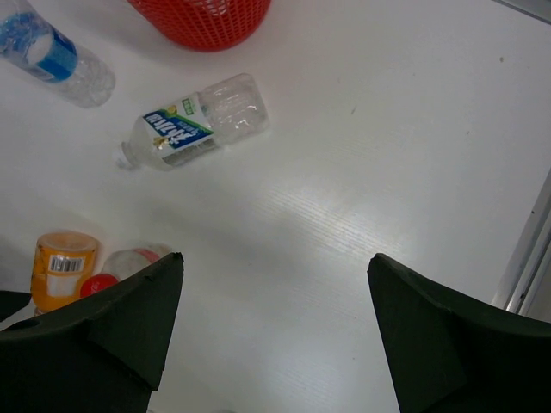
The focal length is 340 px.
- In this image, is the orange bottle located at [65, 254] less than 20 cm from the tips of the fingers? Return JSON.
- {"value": false}
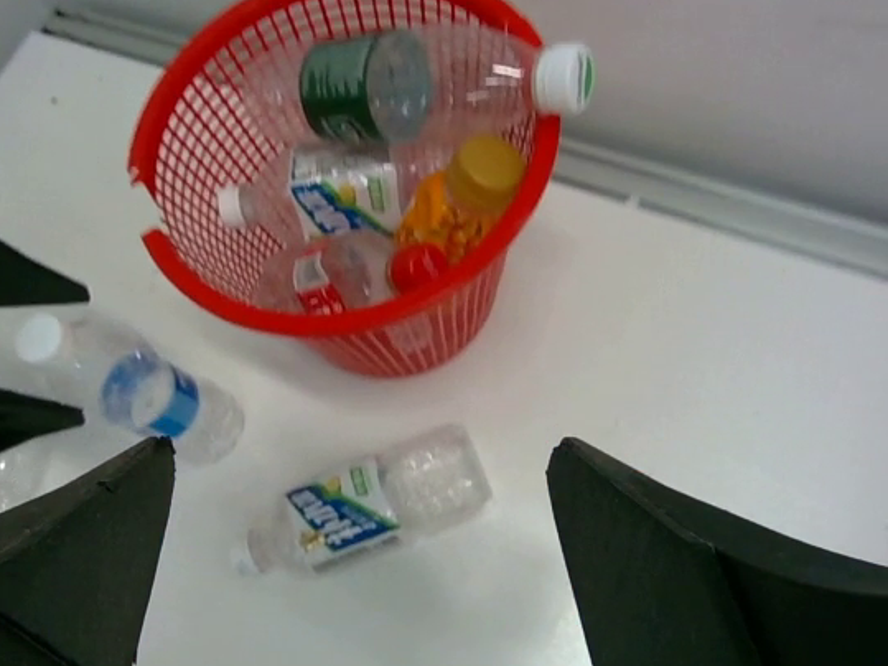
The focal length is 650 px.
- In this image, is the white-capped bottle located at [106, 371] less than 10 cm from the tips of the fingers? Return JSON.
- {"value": false}
